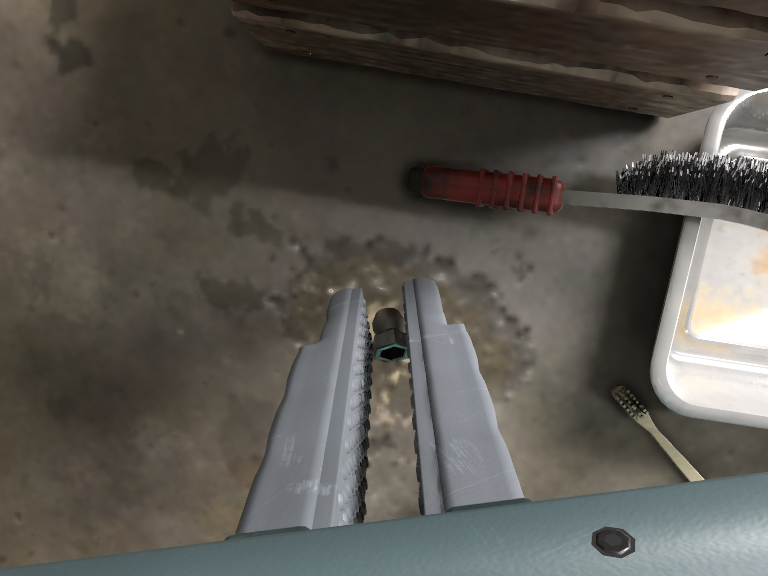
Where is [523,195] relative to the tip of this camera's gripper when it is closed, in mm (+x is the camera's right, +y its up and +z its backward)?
(81, 64, -137)

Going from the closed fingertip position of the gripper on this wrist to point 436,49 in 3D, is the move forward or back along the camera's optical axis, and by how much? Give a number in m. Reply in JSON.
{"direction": "forward", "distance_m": 0.086}

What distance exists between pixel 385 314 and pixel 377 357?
0.050 ft

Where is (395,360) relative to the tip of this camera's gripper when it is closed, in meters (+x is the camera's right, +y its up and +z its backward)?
(0.003, -0.016, 0.000)

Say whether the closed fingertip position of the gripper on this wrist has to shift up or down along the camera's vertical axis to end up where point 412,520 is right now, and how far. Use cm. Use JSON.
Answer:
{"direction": "down", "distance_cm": 2.0}

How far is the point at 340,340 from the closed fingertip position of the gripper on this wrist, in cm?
4.9

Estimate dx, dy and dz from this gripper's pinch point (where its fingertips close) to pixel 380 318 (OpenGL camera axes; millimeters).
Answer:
(-2, -1, 1)

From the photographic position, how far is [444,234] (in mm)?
388

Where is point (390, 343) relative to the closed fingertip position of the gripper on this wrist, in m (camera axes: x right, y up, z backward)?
(0.001, -0.009, 0.009)

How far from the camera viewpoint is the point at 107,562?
7.7cm

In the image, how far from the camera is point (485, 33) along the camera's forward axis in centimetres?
25.5

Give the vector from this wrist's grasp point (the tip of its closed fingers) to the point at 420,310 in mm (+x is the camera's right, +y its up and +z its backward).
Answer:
(9, 3, 35)

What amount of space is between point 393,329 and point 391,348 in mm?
12

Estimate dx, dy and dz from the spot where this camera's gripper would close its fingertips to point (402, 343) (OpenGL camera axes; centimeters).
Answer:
(0.5, -0.9, 0.8)

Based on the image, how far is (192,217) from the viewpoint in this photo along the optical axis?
39.3 cm

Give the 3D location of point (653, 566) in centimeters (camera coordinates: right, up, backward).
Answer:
(2.9, -3.0, -6.3)

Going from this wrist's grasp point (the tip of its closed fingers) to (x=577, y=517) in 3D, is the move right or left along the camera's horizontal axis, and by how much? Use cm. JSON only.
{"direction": "right", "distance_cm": 2.2}

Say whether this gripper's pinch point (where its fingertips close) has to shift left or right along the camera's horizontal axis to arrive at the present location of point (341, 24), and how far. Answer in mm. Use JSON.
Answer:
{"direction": "left", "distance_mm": 22}

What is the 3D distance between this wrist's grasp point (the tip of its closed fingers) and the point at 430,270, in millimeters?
188
